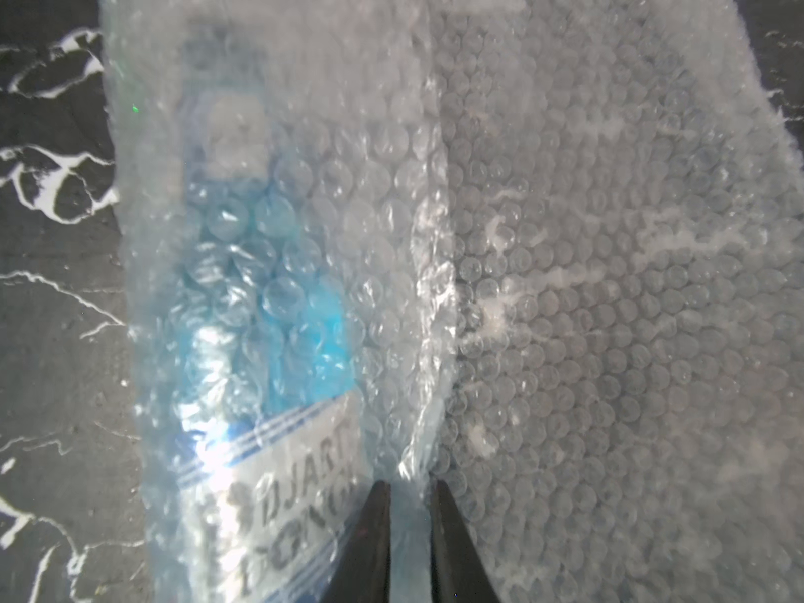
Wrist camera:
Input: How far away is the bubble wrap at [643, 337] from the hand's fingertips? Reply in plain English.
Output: From the end effector fingertips to the bubble wrap at [643, 337] it is 108 mm.
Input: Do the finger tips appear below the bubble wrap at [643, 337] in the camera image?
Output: Yes.
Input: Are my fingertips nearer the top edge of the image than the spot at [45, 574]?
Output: Yes.
